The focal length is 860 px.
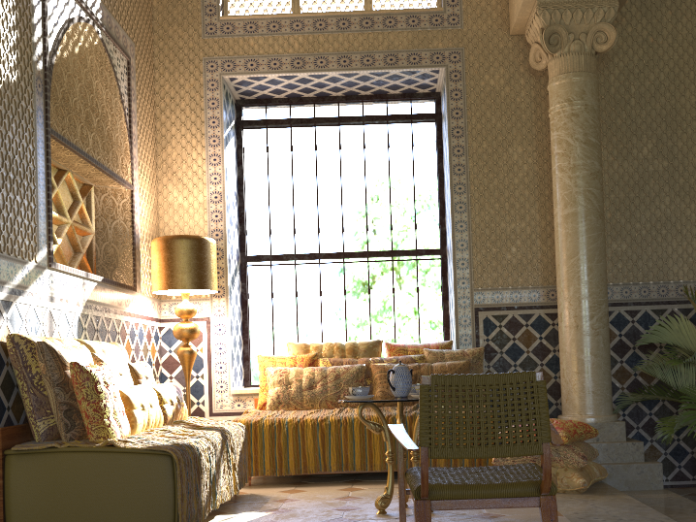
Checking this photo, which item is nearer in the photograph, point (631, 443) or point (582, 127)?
point (631, 443)

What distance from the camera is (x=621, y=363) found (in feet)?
34.3

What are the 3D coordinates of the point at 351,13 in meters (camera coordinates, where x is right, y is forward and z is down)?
(0.05, 11.11, -3.09)

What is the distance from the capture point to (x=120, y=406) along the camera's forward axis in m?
6.54

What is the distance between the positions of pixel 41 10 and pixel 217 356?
182 inches

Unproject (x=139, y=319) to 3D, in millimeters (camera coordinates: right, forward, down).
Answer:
(-2374, 9843, 674)

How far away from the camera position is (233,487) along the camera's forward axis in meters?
7.59

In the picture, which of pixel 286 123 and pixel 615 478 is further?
pixel 286 123

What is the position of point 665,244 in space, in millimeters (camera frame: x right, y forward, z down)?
(3950, 10598, -200)

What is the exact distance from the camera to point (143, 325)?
10.0m

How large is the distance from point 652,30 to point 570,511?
22.0 feet

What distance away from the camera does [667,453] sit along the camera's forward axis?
10285 mm

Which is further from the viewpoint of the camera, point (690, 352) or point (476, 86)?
point (476, 86)

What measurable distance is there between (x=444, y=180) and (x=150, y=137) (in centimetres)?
385

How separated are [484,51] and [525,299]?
10.3ft

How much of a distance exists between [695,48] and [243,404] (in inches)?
283

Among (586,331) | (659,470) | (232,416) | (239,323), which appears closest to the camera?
(659,470)

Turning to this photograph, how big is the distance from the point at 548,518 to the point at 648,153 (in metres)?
7.56

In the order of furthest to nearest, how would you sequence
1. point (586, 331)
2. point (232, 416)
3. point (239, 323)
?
point (239, 323) > point (232, 416) > point (586, 331)

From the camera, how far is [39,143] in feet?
24.0

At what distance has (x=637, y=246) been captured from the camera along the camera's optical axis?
10607 millimetres

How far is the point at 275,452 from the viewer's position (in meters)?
9.19

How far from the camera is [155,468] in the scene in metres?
5.98
